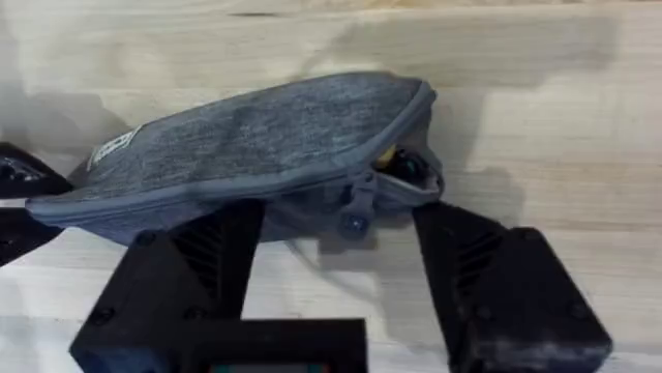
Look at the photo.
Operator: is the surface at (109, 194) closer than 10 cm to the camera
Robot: no
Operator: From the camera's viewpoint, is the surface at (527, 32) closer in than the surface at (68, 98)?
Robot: yes
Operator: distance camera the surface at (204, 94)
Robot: 25.5 cm
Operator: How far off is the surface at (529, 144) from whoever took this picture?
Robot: 23.8 cm
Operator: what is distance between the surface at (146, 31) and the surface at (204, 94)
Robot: 5.5 cm
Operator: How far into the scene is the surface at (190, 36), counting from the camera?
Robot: 24.7 cm
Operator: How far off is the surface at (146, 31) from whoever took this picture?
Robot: 25.0 cm
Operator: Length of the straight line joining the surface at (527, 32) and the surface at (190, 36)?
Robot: 20.9 cm
